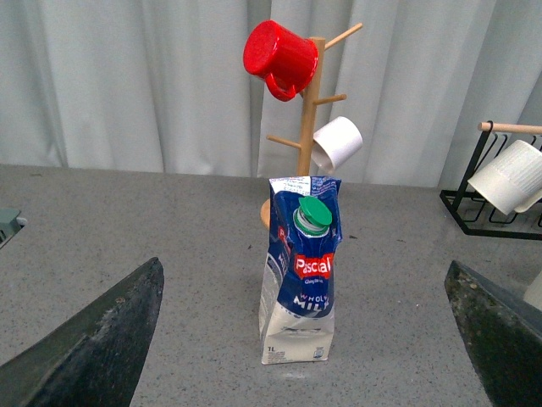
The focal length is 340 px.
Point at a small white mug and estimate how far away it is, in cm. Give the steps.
Position in the image: (509, 181)
Opposite edges: (496, 156), (534, 202)
Span in the image = √((534 - 496)² + (202 - 156)²) = 60 px
True span ≈ 9.5 cm
Distance from the camera = focal length · true span / span in the image = 340 · 9.5 / 60 = 53.8 cm
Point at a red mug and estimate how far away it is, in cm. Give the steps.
Position in the image: (277, 55)
Opposite edges: (246, 44), (311, 78)
Span in the image = √((311 - 246)² + (78 - 44)²) = 73 px
True span ≈ 9.2 cm
Distance from the camera = focal length · true span / span in the image = 340 · 9.2 / 73 = 42.8 cm
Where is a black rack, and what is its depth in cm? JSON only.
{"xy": [477, 216], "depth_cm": 62.1}
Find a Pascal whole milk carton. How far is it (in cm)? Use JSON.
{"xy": [296, 301], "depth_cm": 28.8}
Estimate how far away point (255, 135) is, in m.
0.677
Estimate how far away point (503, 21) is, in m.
0.566
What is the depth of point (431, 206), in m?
0.667
